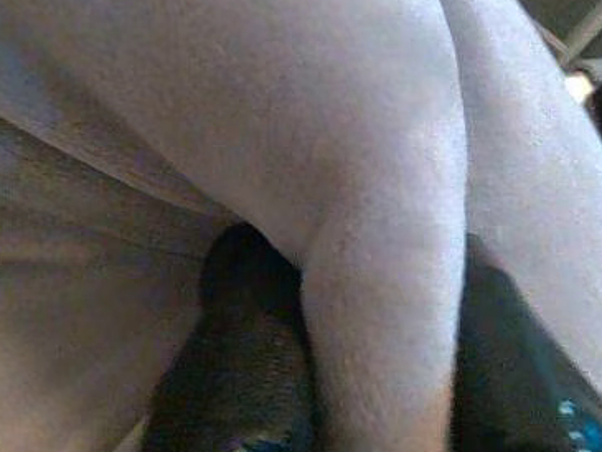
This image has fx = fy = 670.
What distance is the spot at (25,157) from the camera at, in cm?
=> 9.0 cm
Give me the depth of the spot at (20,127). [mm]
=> 81 mm
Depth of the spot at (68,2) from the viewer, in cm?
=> 6.5 cm
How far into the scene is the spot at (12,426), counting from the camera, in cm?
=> 9.7 cm
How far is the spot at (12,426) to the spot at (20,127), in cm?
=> 4.4 cm
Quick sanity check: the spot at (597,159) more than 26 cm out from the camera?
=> no
